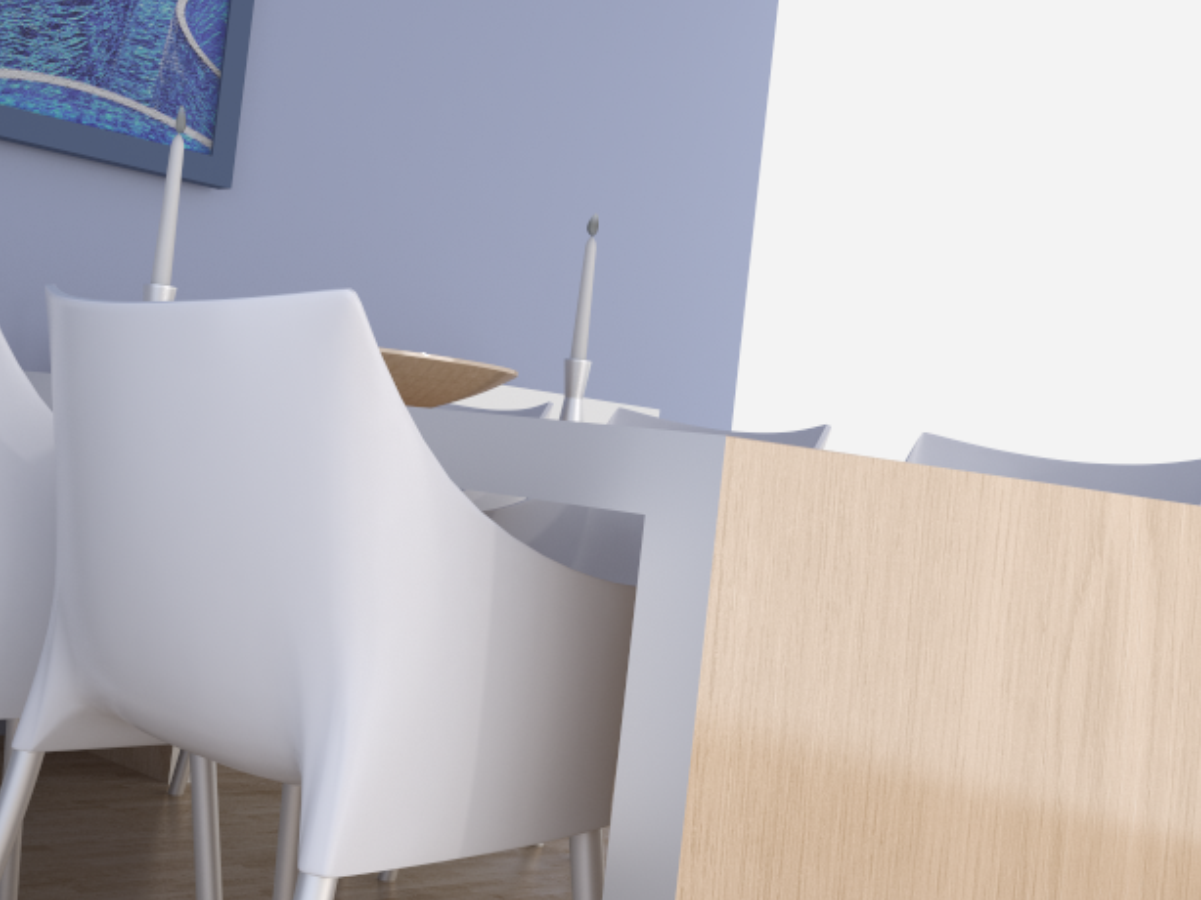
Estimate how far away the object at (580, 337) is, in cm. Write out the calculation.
Edge pixels: (592, 216), (571, 421)
Actual size ≈ 31.0 cm
Apparent size = √((592 - 571)² + (421 - 216)²) = 206 px
Focal length ≈ 1730 px
Depth = focal length × actual size / apparent size = 1730 × 31.0 / 206 = 260.3 cm
